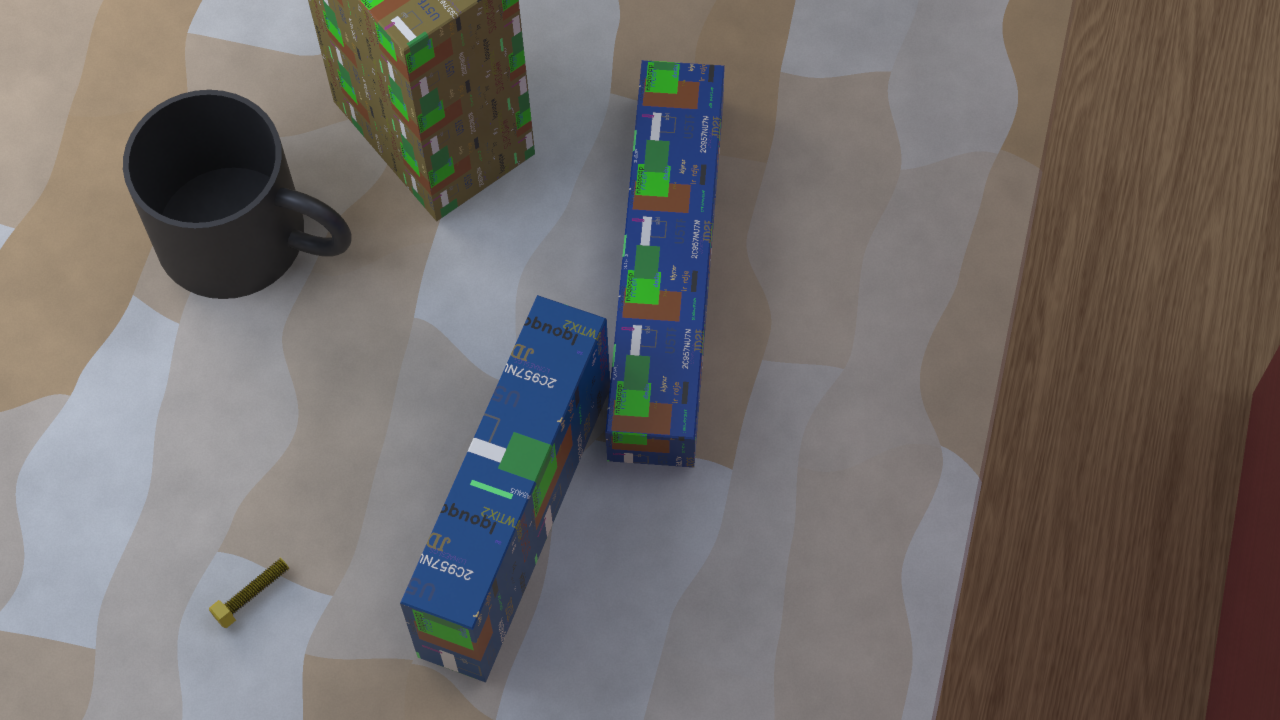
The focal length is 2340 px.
[request] How far off is the mug at (216, 179) from whoever took this picture, in feet? Number only.
[reply] 4.1
[request] What's the range from the camera to the box at (666, 266), in feet? Number only.
[reply] 3.9
[request] Who's farther from the camera here, the surface at (268, 334) or the surface at (1249, 712)?
[reply] surface at (1249, 712)
[request] What's the camera's distance to the bolt at (246, 594), in feet? Number only.
[reply] 3.8
